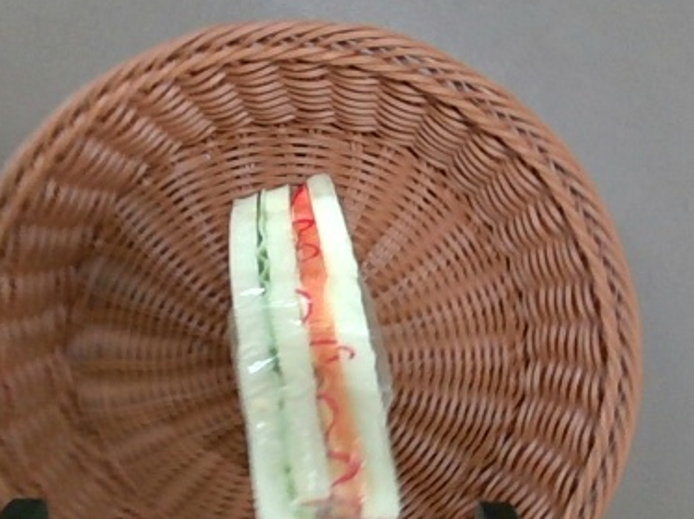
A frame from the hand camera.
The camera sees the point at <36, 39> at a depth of 0.334 m.
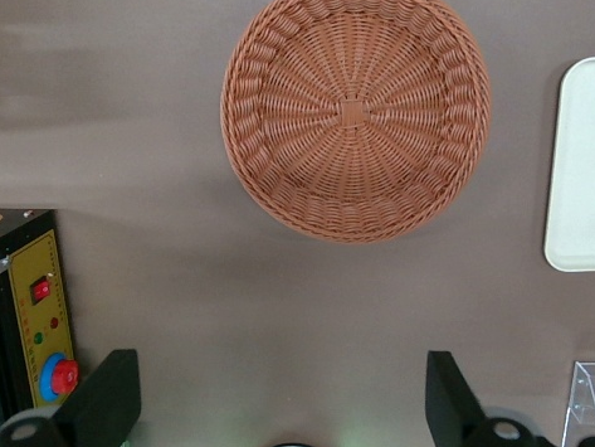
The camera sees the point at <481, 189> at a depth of 0.595 m.
